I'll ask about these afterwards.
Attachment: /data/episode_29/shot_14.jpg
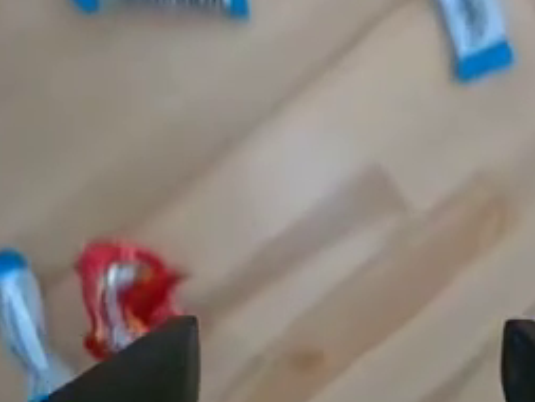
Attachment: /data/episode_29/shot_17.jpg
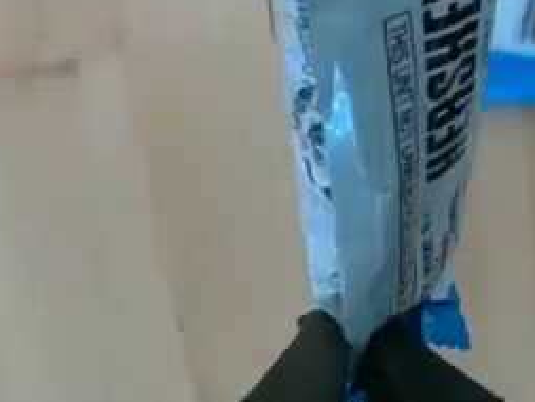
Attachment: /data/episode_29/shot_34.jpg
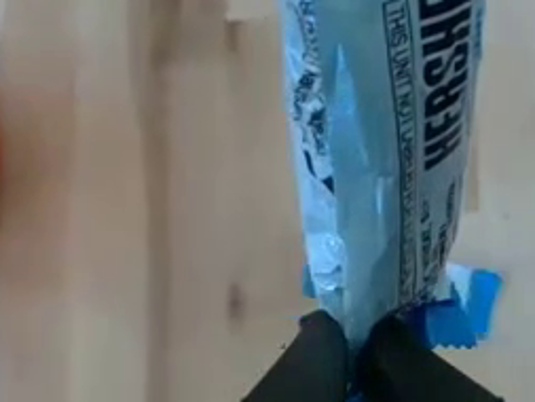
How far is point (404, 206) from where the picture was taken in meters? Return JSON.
{"value_m": 0.093}

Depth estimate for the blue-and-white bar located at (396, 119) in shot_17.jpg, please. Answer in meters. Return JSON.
{"value_m": 0.083}

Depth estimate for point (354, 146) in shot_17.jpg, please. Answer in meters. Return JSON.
{"value_m": 0.084}

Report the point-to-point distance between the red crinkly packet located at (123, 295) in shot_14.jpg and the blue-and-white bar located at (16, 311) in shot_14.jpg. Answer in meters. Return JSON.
{"value_m": 0.053}

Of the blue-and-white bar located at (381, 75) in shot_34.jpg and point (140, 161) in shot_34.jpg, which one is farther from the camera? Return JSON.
{"value": "point (140, 161) in shot_34.jpg"}

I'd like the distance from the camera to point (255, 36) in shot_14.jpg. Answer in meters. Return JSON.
{"value_m": 0.366}

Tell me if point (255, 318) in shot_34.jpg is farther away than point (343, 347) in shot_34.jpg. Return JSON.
{"value": true}

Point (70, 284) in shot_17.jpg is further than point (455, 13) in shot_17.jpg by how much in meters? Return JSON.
{"value_m": 0.079}

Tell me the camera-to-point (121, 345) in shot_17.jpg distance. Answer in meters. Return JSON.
{"value_m": 0.161}

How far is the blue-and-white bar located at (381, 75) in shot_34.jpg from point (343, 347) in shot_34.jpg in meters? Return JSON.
{"value_m": 0.037}

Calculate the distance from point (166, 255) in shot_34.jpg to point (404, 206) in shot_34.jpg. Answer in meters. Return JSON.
{"value_m": 0.287}

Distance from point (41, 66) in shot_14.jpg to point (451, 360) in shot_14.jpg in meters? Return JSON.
{"value_m": 0.277}

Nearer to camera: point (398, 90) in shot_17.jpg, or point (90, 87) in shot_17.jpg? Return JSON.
{"value": "point (398, 90) in shot_17.jpg"}

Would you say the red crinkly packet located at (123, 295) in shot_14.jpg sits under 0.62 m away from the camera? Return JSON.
{"value": true}

